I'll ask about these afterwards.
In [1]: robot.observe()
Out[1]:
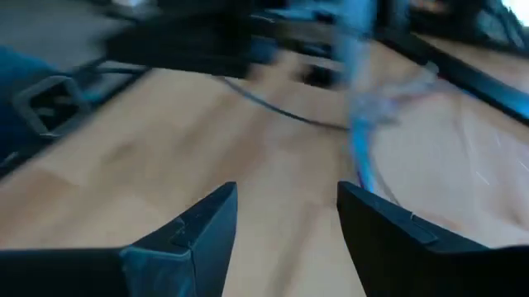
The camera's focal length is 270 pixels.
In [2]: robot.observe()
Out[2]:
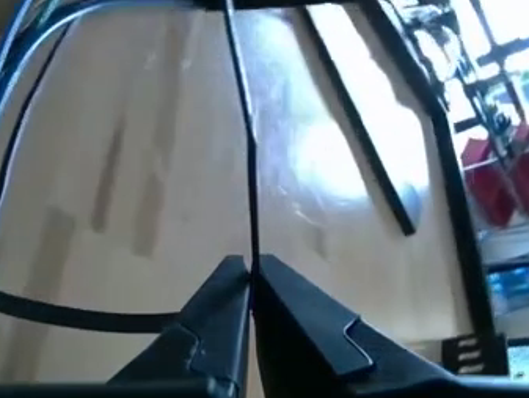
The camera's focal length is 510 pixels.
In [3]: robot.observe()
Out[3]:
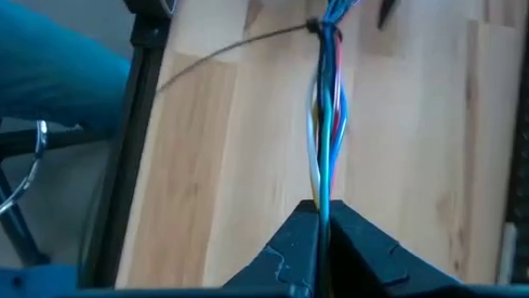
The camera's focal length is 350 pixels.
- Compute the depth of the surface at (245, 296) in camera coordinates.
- 0.034 metres
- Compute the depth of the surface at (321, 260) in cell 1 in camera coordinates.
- 0.194 metres
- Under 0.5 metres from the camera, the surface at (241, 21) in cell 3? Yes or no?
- yes
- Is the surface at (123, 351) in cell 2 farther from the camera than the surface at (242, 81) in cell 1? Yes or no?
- no
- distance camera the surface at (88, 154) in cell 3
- 1.097 metres
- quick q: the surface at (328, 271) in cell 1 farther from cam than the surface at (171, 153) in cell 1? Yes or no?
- no
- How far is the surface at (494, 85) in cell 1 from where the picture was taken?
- 0.360 metres
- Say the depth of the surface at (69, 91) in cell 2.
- 0.161 metres
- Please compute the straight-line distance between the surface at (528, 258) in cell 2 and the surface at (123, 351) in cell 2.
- 3.600 metres
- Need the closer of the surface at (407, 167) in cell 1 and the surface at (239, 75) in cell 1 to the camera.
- the surface at (239, 75) in cell 1
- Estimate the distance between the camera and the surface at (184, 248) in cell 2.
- 0.188 metres
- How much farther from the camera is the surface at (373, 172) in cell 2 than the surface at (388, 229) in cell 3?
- 0.168 metres
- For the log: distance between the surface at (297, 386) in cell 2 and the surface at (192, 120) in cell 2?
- 0.160 metres
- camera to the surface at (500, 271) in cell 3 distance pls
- 0.236 metres
